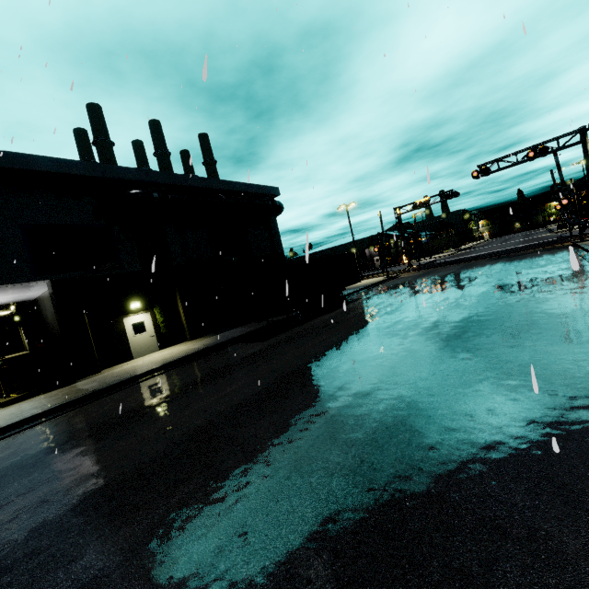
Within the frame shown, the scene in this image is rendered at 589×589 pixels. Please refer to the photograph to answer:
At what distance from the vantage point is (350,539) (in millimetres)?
3004

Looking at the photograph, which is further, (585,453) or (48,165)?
(48,165)

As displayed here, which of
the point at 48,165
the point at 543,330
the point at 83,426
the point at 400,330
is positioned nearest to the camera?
the point at 543,330

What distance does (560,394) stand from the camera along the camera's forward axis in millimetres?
4621

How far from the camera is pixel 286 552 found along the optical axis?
303cm

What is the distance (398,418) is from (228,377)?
20.2 ft

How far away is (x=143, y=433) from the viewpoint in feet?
22.5

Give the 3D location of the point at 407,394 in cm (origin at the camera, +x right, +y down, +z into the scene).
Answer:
(221, 196, 577)

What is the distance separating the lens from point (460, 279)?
2030 centimetres

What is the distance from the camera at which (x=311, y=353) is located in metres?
10.3

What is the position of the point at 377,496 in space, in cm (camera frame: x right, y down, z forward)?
(98, 238, 347)

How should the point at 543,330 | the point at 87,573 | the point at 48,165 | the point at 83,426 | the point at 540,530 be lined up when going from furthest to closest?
the point at 48,165, the point at 83,426, the point at 543,330, the point at 87,573, the point at 540,530

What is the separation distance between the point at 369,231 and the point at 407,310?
70.1m

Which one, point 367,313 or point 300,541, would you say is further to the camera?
point 367,313

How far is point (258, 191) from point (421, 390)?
72.1 feet

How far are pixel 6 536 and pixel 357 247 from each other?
73.2 m

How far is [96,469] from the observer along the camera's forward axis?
5648mm

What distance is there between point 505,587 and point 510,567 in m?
0.19

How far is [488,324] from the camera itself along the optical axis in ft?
29.4

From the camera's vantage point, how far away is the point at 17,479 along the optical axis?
598 centimetres

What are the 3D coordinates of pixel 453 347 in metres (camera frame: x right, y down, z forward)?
(4.16, 1.39, 7.72)

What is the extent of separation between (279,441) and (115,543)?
2520 millimetres

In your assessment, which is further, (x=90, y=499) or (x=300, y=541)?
(x=90, y=499)
